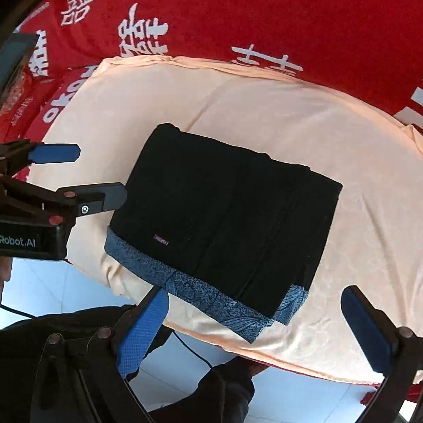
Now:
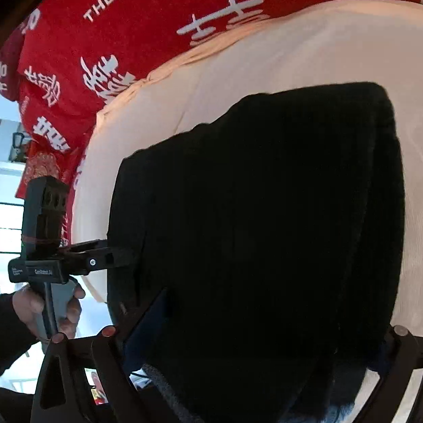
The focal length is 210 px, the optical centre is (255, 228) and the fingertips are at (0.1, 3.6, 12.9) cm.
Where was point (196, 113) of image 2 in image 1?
[218, 119]
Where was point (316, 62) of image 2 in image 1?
[311, 133]
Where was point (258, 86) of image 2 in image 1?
[271, 130]
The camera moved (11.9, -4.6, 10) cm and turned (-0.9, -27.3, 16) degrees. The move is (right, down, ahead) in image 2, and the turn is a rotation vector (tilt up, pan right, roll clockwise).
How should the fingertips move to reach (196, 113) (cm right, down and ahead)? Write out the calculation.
Match in image 1: (218, 119)
Lens distortion: large, but it has little effect on this depth
With the camera's turn undone = (218, 119) rotated by (0.9, 27.3, -16) degrees = (289, 116)
Shift in x = 289 - 196 = 93 px
Pixels from centre = 289 - 255 = 34 px
Depth = (focal length * move right - pixels from centre * move ahead) / shift = (210 * 11.9 - 34 * 10) / 93 = (2499 - 340) / 93 = 2159 / 93 = 23.2 cm
Right of the camera: about -7.5 cm
Down from the camera: about -14.7 cm
Offset = (right, down, depth) - fingertips = (-7.5, -14.7, 23.2) - (0.1, 3.6, 12.9) = (-7.6, -18.3, 10.3) cm
Would the fingertips close on that exact spot? no
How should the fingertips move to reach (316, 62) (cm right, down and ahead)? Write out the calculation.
Match in image 1: (311, 133)
Lens distortion: too large to triangulate
Depth: about 14.5 cm
Right of the camera: about 5.8 cm
Down from the camera: about -15.7 cm
Offset = (right, down, depth) - fingertips = (5.8, -15.7, 14.5) - (0.1, 3.6, 12.9) = (5.7, -19.3, 1.6) cm
Would the fingertips close on that exact spot? no
